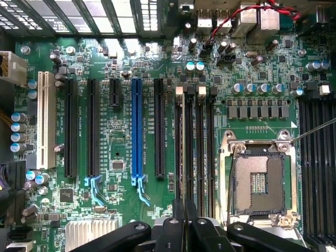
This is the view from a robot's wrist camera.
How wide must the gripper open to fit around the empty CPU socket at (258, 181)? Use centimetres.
My estimate is 4.9 centimetres.
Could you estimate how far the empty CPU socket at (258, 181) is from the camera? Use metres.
That's 0.200 metres.
